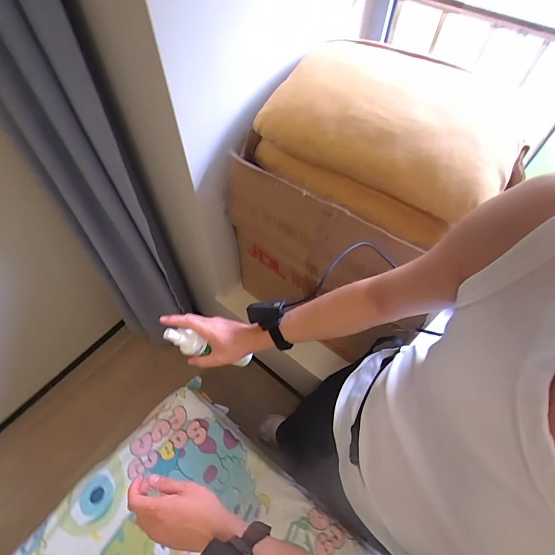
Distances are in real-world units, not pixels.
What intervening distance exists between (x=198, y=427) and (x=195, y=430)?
12 mm

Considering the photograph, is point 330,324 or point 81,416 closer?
point 330,324

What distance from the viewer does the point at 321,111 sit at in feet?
2.379

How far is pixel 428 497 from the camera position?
1.129 feet

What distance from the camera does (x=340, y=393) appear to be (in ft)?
2.222

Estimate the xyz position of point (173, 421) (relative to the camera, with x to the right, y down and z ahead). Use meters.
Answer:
(-0.320, 0.443, 1.046)

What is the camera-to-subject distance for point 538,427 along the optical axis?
217mm

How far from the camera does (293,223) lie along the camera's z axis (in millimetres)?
850

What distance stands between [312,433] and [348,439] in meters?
0.705

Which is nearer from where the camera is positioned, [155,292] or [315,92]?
[315,92]

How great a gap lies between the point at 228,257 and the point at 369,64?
0.786 m

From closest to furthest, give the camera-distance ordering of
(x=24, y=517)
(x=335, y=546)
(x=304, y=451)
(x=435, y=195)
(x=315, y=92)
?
1. (x=435, y=195)
2. (x=315, y=92)
3. (x=335, y=546)
4. (x=304, y=451)
5. (x=24, y=517)

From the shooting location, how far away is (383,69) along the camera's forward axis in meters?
0.760

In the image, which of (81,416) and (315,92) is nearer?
(315,92)

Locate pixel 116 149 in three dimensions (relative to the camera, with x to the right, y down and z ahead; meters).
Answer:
(-0.404, -0.320, 0.851)

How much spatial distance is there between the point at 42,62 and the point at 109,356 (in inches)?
49.53

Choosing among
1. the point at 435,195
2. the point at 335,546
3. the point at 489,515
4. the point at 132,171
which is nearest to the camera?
the point at 489,515

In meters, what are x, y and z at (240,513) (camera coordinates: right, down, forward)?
(-0.099, 0.632, 0.910)

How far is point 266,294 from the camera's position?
1.185 metres

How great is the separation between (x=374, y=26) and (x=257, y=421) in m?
1.532

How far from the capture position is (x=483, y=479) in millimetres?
262

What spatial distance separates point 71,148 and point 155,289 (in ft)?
1.955

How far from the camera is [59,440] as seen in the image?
1.499 metres
